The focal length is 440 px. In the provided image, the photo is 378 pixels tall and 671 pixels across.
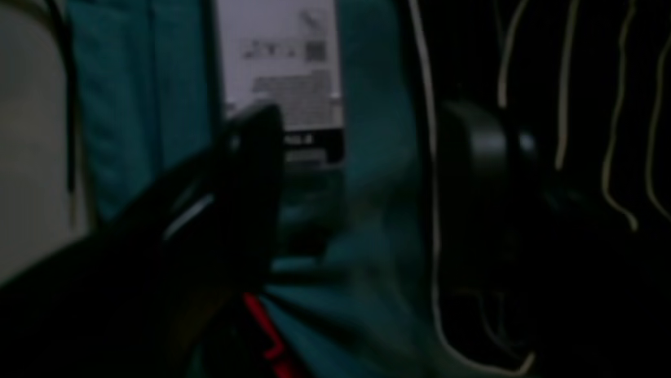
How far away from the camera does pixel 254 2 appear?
6.65 inches

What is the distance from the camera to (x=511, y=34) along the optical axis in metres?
0.198

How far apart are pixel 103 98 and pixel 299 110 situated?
0.070 m

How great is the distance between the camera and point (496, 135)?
7.6 centimetres

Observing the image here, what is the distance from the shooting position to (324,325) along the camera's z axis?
7.79 inches

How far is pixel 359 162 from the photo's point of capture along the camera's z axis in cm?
19.4

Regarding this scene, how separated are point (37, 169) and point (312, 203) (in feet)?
0.349

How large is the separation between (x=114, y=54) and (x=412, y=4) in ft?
0.401

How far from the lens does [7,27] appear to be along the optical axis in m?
0.174

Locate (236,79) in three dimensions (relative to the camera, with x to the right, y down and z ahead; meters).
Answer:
(-0.037, -0.042, 0.170)

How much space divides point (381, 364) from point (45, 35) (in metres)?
0.193

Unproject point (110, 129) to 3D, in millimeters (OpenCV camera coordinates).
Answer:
(-80, -22, 166)

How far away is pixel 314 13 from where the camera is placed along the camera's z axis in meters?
0.172

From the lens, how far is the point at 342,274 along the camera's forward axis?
0.198 m

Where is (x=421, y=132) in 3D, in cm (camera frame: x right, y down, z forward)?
(3.9, -2.6, 19.7)

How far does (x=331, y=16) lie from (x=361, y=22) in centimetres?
2.2

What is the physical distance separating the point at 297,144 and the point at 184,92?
5.0 cm

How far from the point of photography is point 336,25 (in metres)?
0.173
